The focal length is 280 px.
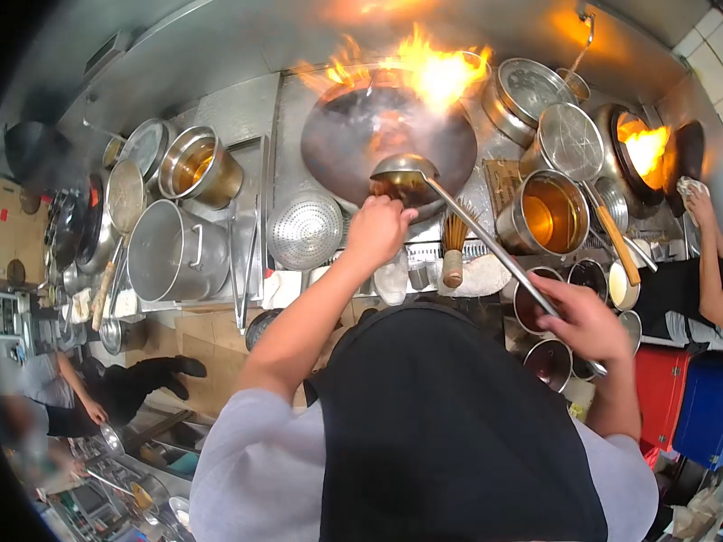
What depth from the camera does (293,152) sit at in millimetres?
882

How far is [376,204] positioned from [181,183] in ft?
2.293

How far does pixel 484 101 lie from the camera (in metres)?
0.820

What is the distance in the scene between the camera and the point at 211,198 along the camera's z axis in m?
0.752

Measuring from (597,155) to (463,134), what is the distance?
46.2 centimetres

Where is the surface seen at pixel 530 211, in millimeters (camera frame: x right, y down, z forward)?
(510, -182, 723)

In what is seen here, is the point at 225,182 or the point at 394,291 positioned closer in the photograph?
the point at 394,291

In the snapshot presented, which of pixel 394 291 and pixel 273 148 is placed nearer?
pixel 394 291

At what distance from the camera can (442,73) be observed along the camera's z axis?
0.638 meters

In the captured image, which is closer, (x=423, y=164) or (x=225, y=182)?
(x=423, y=164)

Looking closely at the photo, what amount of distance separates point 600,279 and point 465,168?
21.93 inches

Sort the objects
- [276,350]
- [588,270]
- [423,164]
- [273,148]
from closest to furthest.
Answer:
[276,350] < [423,164] < [588,270] < [273,148]

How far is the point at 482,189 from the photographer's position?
82.7 centimetres

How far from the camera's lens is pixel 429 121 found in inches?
26.44

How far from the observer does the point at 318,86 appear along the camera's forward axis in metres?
0.698

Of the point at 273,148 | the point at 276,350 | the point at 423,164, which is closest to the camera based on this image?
the point at 276,350

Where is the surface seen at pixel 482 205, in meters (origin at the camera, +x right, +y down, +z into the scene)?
(0.386, -0.212, 0.816)

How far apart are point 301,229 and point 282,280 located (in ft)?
0.598

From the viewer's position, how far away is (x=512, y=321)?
0.727 m

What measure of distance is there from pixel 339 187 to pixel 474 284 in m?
0.444

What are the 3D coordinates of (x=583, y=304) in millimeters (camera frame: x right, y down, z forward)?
(279, 44, 267)

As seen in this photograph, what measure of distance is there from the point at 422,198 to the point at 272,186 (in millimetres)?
512

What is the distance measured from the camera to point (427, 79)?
649 millimetres
